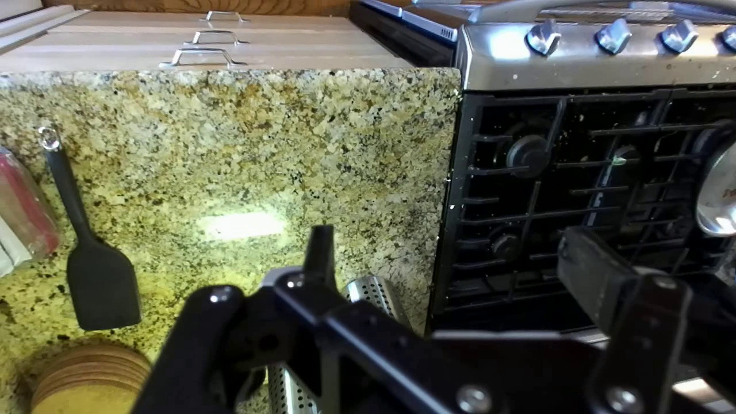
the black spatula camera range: 66.9 centimetres.
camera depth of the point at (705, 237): 98.5 centimetres.
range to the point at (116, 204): 61.9 centimetres.
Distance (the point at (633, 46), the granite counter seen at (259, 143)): 62.1 centimetres.
